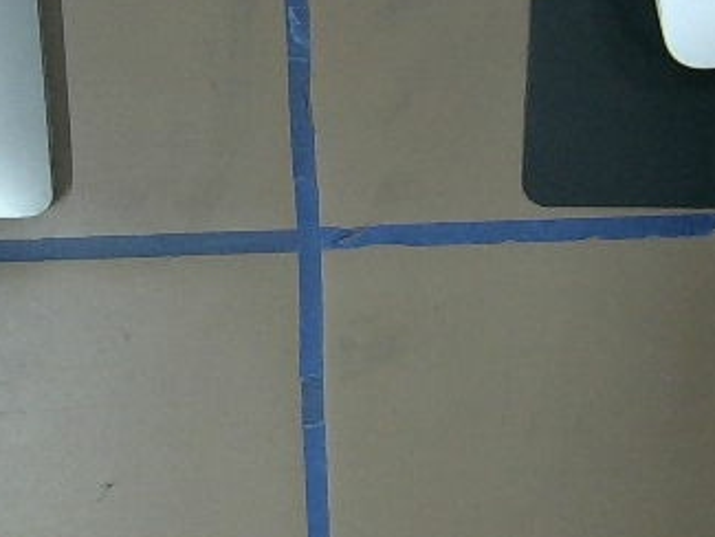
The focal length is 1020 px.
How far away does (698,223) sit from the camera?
0.446 meters

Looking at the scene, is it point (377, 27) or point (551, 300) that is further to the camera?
point (551, 300)

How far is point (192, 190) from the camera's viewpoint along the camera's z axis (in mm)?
434

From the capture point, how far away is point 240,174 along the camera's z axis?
0.433 metres

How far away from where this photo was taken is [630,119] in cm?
43.4

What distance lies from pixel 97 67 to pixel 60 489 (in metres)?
0.191

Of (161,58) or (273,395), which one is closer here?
(161,58)

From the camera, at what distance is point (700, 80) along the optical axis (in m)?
0.431

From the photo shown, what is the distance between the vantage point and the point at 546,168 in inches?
17.20

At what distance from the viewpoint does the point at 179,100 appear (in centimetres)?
42.5

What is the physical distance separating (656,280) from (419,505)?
14.5 centimetres

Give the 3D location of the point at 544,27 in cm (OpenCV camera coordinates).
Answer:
(7.7, -10.0, 42.4)

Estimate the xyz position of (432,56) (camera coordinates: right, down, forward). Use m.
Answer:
(0.031, -0.089, 0.425)

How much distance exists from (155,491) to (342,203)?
0.157 metres

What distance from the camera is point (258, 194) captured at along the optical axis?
43.5 cm

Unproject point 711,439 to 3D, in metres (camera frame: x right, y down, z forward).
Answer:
(0.158, 0.076, 0.469)

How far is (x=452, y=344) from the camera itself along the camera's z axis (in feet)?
1.489

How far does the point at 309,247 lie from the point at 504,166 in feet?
0.297

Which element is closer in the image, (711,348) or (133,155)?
(133,155)

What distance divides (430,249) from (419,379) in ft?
0.193

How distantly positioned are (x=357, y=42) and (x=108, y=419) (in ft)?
0.652
